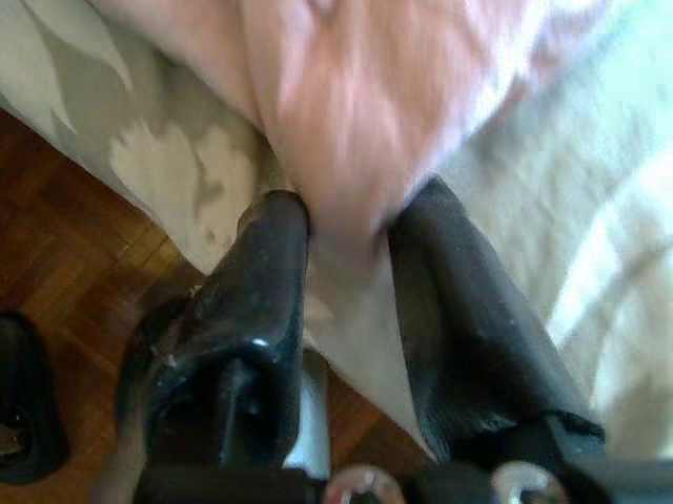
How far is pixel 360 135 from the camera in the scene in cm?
7.5

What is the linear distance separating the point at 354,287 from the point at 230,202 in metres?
0.035

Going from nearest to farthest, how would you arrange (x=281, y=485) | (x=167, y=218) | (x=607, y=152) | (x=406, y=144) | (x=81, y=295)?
(x=281, y=485) < (x=406, y=144) < (x=607, y=152) < (x=167, y=218) < (x=81, y=295)

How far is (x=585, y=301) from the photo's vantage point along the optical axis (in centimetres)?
9.1

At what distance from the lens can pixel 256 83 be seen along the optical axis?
90 mm

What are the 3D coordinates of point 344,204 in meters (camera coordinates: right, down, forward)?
(0.002, -0.009, 0.082)

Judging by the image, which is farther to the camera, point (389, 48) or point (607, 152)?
point (607, 152)

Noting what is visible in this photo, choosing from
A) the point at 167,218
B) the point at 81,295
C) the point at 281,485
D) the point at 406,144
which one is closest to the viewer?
the point at 281,485

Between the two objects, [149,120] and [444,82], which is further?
[149,120]

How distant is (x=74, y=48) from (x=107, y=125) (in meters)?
0.021

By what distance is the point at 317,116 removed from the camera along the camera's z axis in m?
0.079

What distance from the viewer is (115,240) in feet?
1.757

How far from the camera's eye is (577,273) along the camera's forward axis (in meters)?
0.090

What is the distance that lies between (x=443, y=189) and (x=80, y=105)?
105mm

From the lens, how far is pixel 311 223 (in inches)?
3.60

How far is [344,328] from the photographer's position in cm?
10.3

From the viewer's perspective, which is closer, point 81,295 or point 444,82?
point 444,82

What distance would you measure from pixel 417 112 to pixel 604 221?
0.051 metres

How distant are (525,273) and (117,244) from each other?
1.788 feet

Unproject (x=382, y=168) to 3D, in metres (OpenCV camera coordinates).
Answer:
(0.009, -0.014, 0.075)

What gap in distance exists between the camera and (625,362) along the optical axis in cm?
9.0

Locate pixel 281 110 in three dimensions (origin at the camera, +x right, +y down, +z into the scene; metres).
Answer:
(-0.011, -0.028, 0.086)

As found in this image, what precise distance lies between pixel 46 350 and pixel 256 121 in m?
0.583
